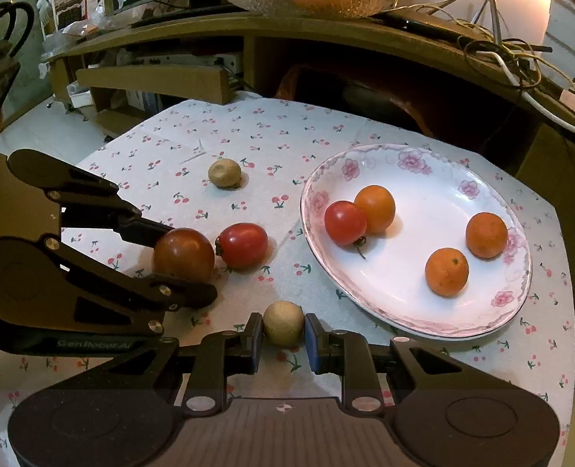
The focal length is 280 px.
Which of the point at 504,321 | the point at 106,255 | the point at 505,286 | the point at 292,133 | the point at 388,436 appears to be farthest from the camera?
the point at 292,133

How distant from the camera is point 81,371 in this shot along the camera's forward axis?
0.134 m

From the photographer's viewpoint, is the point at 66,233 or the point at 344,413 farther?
the point at 66,233

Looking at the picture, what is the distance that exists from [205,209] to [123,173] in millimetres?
129

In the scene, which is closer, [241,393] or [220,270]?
[241,393]

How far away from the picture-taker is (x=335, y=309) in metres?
0.169

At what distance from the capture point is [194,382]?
61mm

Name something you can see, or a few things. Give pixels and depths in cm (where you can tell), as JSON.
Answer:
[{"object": "small beige round fruit", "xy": [283, 323], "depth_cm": 12.8}, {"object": "flowered white plate", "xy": [428, 320]}, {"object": "red tomato", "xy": [345, 222], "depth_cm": 17.6}]

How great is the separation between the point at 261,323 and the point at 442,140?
0.352 m

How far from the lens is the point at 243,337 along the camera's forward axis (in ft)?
0.333

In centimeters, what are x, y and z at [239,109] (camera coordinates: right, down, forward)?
(-6.6, -17.3, 36.2)

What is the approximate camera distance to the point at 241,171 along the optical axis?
0.865 feet

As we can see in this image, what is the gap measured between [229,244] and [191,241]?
2.7 cm

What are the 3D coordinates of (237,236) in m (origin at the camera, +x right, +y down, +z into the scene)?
(-0.033, 0.002, 0.181)

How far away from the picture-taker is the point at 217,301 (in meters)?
0.175

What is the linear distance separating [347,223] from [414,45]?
0.763ft

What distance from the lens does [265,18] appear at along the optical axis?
0.904 ft

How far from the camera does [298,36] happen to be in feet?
0.964
